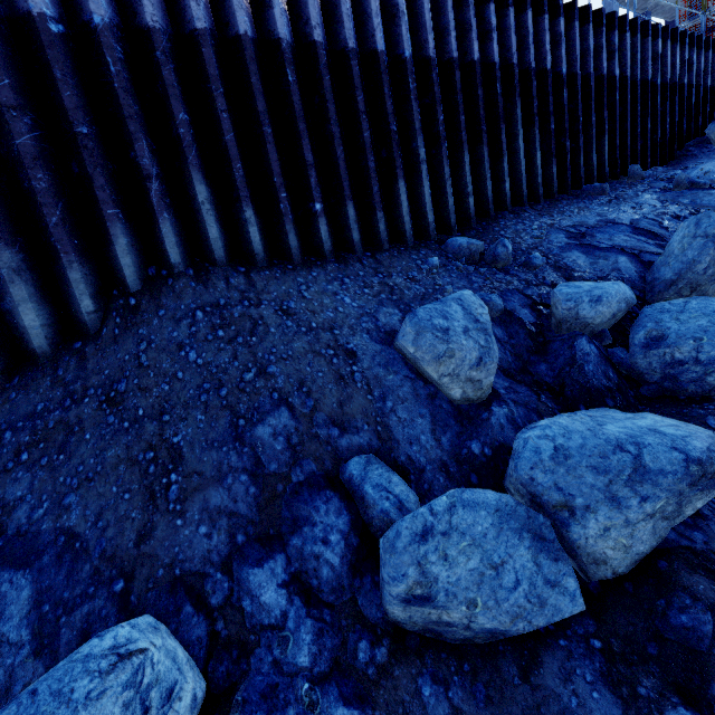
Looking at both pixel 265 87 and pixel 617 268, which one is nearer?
pixel 265 87

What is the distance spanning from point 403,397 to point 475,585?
1.77 m

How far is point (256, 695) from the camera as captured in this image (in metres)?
2.22

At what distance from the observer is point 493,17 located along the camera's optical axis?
20.1 feet

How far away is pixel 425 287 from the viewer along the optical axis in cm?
498

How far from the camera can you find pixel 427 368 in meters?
3.11

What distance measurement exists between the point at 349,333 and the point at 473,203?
4.01m

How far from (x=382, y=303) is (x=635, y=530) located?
329 centimetres

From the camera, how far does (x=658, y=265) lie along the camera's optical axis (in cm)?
476

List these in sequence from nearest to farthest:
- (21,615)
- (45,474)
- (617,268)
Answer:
(21,615) < (45,474) < (617,268)

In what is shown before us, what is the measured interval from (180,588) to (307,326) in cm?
265

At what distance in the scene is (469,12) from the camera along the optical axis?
5.90 m

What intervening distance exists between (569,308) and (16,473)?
5.74m

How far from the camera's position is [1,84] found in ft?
11.1

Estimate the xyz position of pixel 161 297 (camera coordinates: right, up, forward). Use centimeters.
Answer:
(-226, 69, 412)

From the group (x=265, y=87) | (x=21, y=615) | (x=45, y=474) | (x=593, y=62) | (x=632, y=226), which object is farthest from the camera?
(x=593, y=62)

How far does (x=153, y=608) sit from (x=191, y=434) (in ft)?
4.33

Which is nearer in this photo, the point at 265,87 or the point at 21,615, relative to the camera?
the point at 21,615

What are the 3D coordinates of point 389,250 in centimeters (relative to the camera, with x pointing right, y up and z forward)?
(50, 168, 562)

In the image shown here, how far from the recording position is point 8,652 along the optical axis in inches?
95.6

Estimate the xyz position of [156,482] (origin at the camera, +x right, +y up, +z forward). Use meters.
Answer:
(-1.72, -1.07, 3.06)

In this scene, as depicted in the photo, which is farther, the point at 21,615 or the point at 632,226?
the point at 632,226

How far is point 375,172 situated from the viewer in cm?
541
